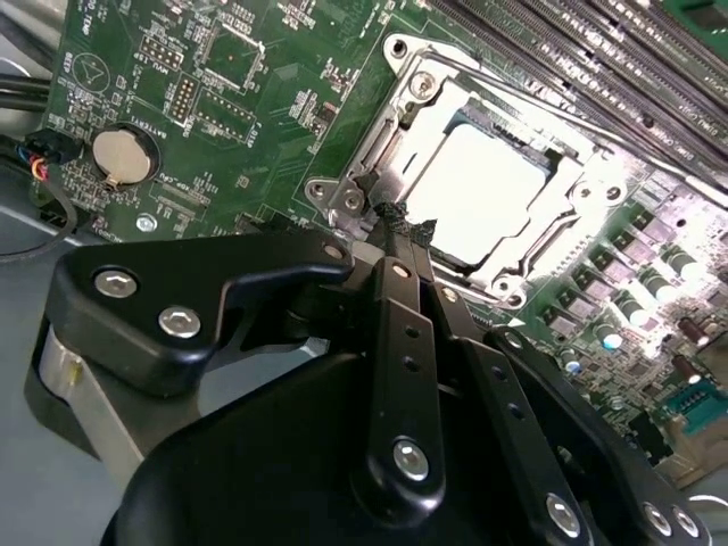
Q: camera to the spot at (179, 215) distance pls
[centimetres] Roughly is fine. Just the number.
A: 18
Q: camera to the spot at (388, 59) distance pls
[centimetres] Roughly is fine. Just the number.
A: 14
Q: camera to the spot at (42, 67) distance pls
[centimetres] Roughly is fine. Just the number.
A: 16
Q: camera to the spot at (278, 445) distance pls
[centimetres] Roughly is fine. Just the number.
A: 6
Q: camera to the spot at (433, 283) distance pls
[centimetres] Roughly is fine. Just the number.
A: 13
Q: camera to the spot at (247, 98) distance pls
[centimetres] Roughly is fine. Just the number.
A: 15
